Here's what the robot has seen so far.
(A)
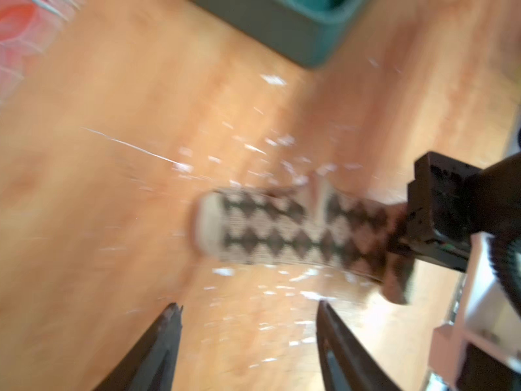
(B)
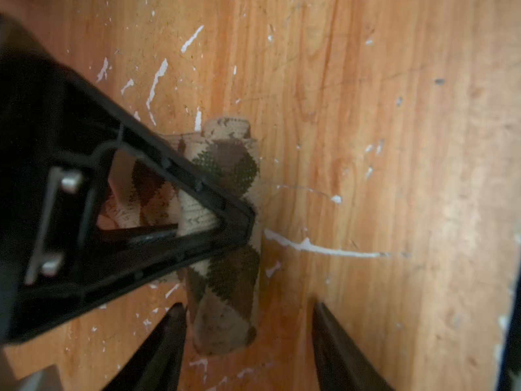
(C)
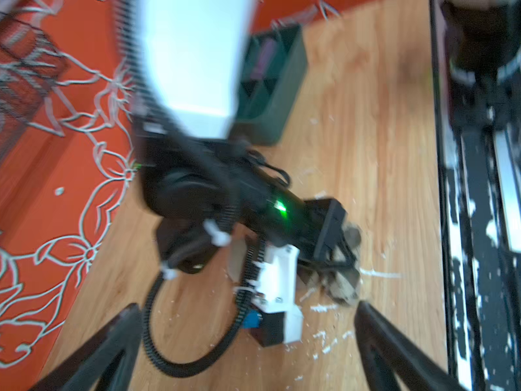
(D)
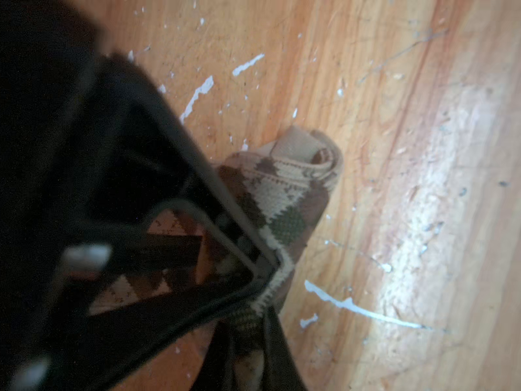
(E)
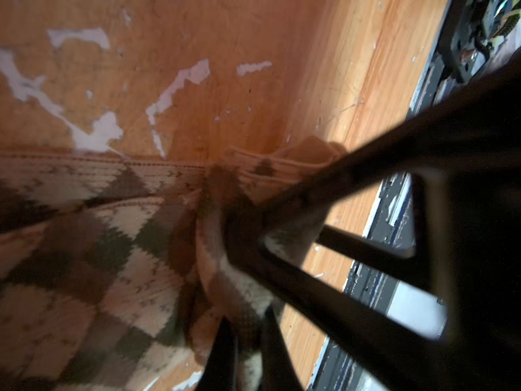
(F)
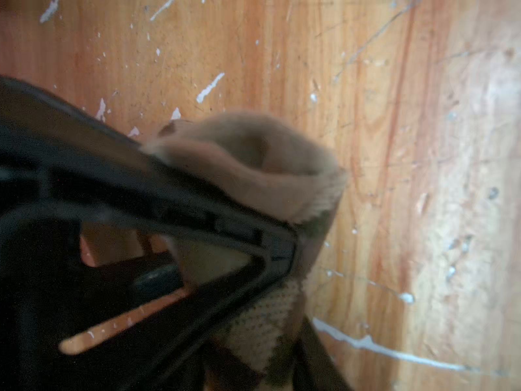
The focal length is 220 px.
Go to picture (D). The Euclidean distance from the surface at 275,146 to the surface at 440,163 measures 0.07 m.
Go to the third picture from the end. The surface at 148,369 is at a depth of 0.14 m.
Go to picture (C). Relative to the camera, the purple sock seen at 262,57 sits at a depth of 0.46 m.
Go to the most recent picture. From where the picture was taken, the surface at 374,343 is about 0.09 m away.
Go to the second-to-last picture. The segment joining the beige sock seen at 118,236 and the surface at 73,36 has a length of 0.06 m.
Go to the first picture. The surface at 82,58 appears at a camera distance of 0.34 m.
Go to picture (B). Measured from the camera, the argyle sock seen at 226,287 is 0.09 m away.
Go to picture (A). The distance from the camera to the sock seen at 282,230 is 0.26 m.
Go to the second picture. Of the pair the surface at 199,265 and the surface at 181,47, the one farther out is the surface at 181,47.
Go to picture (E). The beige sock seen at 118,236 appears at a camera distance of 0.08 m.
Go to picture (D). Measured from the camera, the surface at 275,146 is 0.11 m away.
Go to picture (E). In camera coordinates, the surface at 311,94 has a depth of 0.12 m.
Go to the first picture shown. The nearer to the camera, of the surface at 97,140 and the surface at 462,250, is the surface at 462,250.
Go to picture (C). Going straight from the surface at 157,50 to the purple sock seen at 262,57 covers 0.41 m.
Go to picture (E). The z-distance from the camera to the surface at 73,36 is 0.06 m.
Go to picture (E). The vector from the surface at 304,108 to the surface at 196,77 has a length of 0.06 m.
